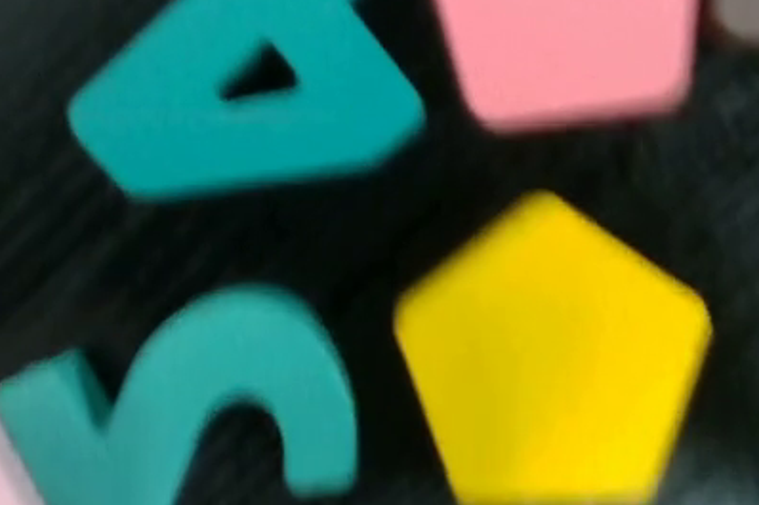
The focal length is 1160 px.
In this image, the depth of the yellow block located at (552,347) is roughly 13 centimetres.
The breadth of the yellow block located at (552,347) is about 3 centimetres.
